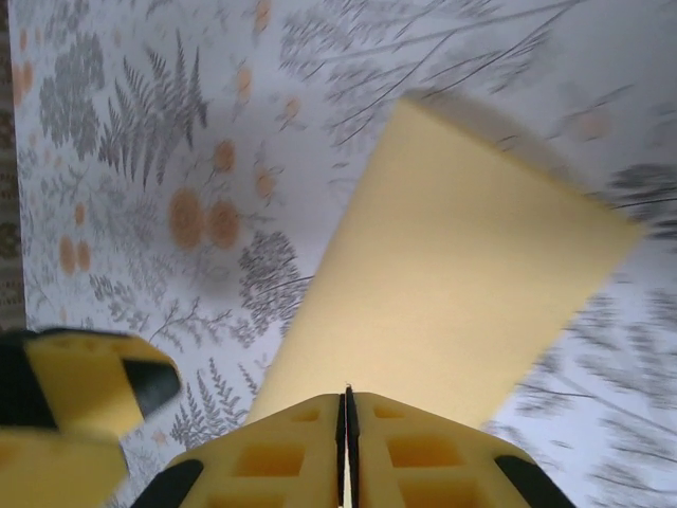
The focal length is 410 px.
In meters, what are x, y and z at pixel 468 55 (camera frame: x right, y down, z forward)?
(0.046, -0.072, 0.150)

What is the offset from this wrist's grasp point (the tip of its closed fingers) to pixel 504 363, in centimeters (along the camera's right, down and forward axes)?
(5.8, 0.5, 5.8)

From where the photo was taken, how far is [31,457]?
108 millimetres

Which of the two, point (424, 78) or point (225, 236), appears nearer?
point (424, 78)

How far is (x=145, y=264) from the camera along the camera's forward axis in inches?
12.16

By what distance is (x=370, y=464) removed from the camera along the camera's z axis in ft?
0.200

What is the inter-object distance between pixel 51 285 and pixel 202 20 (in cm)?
35.0

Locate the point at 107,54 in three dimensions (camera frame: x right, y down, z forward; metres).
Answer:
(-0.185, -0.157, 0.322)

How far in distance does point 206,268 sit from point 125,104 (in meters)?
0.154

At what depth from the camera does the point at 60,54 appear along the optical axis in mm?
378

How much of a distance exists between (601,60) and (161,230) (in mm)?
269

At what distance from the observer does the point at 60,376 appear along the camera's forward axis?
0.541 ft

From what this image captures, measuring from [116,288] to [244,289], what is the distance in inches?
6.60

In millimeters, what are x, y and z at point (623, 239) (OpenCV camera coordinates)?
(87, -4, 126)

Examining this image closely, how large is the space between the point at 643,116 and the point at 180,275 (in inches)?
10.30

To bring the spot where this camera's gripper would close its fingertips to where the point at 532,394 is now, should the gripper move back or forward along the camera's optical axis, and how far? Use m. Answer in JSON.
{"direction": "forward", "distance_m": 0.052}

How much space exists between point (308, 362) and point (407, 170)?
0.356 feet

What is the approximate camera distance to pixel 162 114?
0.279 metres

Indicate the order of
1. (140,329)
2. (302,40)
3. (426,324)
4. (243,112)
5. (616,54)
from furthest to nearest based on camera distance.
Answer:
(140,329) → (243,112) → (302,40) → (426,324) → (616,54)

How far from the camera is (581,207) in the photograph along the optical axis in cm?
13.2

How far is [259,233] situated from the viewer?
0.228 m

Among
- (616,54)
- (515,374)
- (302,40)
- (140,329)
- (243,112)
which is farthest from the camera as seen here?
(140,329)

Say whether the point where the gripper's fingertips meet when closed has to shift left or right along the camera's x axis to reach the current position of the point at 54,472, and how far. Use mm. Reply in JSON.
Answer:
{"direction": "left", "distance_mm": 77}

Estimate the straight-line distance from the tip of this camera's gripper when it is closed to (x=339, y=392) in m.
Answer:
0.113

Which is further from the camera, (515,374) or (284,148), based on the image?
(284,148)

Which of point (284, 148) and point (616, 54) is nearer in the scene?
point (616, 54)

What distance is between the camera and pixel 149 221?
30.1 cm
